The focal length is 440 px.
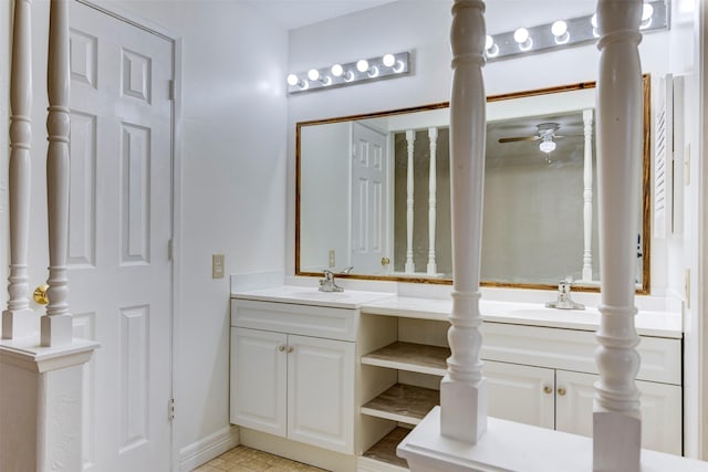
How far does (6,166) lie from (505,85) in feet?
7.26

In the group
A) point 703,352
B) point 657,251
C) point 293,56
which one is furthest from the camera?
point 293,56

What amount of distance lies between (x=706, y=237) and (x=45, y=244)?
85.0 inches

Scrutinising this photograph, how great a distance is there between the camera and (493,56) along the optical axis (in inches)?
90.2

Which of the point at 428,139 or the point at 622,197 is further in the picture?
the point at 428,139

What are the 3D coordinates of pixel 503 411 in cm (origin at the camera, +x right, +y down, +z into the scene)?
(62, 73, 183)

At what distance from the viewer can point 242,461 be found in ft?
7.73

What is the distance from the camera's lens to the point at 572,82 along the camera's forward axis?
2.14m

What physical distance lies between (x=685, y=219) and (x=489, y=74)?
4.13 feet

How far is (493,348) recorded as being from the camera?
1.84 metres

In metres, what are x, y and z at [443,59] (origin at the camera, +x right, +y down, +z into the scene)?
(0.49, -0.98, 2.45)

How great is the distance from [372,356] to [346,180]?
3.69 ft

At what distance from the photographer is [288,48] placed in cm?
295

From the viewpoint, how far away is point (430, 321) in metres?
2.43

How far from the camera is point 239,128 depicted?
101 inches

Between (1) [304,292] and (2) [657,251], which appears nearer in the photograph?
(2) [657,251]

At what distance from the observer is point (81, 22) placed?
70.1 inches

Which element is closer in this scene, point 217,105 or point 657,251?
point 657,251

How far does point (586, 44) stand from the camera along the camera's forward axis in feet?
6.88

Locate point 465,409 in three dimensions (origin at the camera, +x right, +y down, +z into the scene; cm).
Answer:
(17, 26, 66)

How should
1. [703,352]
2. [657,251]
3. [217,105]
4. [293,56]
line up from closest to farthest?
[703,352] → [657,251] → [217,105] → [293,56]

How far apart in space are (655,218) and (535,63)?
94 centimetres

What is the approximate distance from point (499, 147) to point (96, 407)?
2236 mm
